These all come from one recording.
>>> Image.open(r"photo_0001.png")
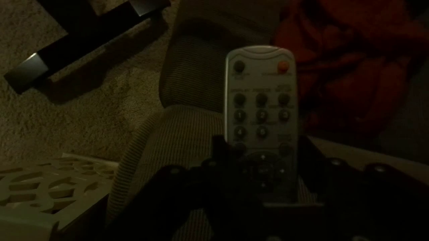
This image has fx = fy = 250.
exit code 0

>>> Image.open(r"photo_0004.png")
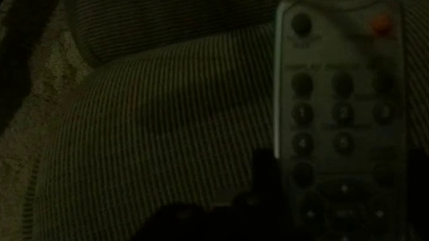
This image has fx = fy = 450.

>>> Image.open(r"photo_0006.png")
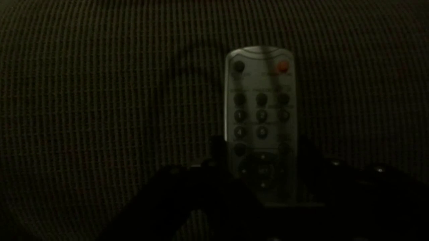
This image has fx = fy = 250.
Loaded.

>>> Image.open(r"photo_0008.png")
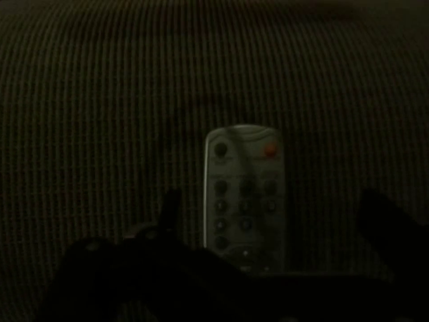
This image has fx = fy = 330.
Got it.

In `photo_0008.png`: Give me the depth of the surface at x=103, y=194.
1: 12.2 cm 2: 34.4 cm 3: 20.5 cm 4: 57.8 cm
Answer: 3: 20.5 cm
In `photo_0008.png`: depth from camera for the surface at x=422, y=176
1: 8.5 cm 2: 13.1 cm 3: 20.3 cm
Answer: 3: 20.3 cm
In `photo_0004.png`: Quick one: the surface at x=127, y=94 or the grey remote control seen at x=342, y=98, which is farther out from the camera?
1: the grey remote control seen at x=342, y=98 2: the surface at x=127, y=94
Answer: 2: the surface at x=127, y=94
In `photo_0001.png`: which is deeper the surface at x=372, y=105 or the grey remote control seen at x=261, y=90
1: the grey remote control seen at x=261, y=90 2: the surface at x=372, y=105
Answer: 2: the surface at x=372, y=105
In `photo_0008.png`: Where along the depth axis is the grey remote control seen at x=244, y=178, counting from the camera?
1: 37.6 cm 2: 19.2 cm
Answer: 2: 19.2 cm
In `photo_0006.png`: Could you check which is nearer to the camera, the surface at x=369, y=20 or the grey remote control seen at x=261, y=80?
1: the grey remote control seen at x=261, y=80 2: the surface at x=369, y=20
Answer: 1: the grey remote control seen at x=261, y=80
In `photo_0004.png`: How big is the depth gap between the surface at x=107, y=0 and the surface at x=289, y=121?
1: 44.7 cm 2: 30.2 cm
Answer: 1: 44.7 cm
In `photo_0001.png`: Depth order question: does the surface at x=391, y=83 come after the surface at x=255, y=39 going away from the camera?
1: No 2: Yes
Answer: 1: No
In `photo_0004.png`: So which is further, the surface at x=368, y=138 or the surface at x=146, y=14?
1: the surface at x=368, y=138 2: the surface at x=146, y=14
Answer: 2: the surface at x=146, y=14
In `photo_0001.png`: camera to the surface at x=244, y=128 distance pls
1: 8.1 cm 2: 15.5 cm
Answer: 2: 15.5 cm
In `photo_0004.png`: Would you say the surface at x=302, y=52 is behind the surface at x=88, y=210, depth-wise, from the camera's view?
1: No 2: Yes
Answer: 1: No
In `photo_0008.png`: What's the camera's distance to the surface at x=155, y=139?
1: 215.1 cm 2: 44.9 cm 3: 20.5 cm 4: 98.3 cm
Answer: 3: 20.5 cm
